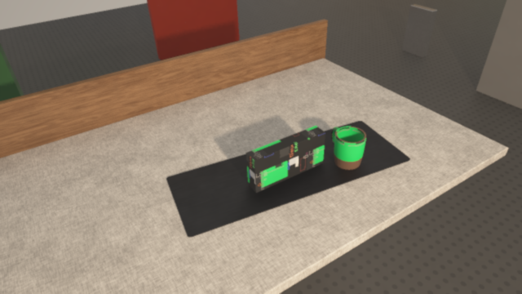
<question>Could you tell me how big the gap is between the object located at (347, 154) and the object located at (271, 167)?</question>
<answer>26 mm</answer>
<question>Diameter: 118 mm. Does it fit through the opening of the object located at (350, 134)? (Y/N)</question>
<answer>N</answer>
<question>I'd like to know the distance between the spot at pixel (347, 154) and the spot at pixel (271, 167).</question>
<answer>193 mm</answer>
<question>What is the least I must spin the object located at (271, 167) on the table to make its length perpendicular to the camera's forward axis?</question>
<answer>32°</answer>
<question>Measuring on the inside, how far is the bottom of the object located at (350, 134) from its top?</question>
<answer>77 mm</answer>
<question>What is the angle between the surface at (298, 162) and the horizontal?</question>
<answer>90°</answer>
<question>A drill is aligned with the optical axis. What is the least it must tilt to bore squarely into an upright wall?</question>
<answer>36°</answer>
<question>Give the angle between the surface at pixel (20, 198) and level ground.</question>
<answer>0°</answer>
